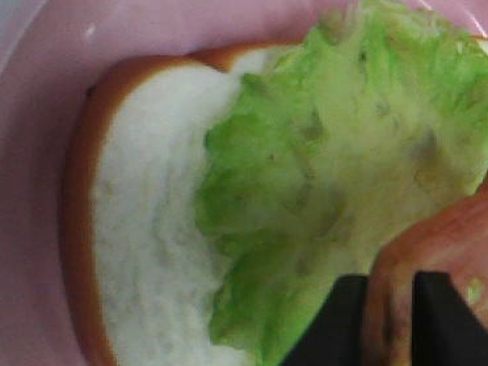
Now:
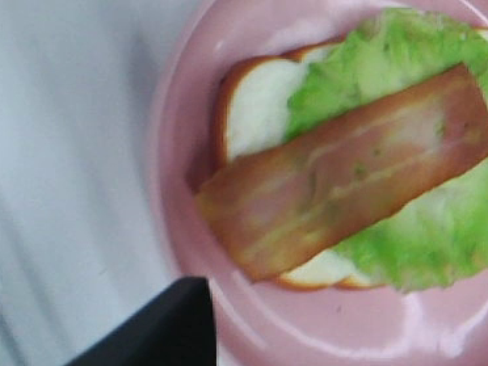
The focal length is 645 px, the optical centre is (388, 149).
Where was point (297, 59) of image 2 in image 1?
[222, 66]
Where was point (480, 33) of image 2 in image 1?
[480, 44]
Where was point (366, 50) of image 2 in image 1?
[332, 59]
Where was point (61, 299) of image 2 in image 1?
out of view
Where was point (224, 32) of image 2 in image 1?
[100, 10]
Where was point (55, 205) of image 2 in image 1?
out of view
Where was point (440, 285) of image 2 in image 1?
out of view
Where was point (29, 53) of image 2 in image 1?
out of view
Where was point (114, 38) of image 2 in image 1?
out of view
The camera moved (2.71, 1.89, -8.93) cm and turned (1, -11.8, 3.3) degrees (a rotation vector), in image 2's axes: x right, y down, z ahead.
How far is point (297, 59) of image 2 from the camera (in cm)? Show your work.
In image 1: (222, 66)
Lens distortion: small
Corrected for the turn = (222, 66) rotated by (-1, 11.8, -3.3) degrees = (354, 85)
Parallax in x = 354 − 297 = 57 px
Pixels from centre = 354 − 388 = -34 px
Depth = (focal length × move right − pixels from centre × move ahead) ÷ parallax = (645 × 2.71 − (-34) × (-8.93)) ÷ 57 = (1747.95 − 303.62) ÷ 57 = 1444.33 ÷ 57 = 25.3 cm
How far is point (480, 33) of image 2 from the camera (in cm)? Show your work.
In image 1: (480, 44)
Lens distortion: small
Corrected for the turn = (480, 44) rotated by (-1, 11.8, -3.3) degrees = (615, 41)
Parallax in x = 615 − 480 = 135 px
Pixels from centre = 615 − 388 = 227 px
Depth = (focal length × move right − pixels from centre × move ahead) ÷ parallax = (645 × 2.71 − 227 × (-8.93)) ÷ 135 = (1747.95 − (-2027.11)) ÷ 135 = 3775.06 ÷ 135 = 28.0 cm
